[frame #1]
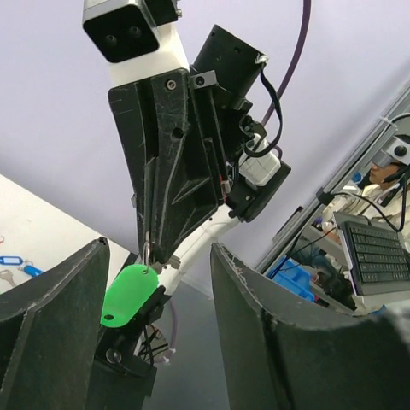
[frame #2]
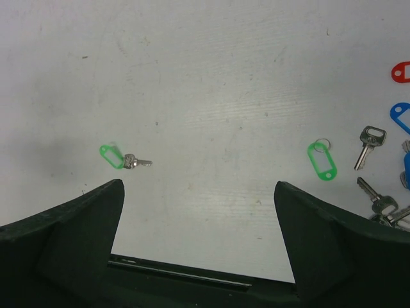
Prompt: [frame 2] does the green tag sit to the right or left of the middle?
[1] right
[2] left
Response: 1

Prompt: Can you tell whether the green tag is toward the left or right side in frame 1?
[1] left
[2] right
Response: 1

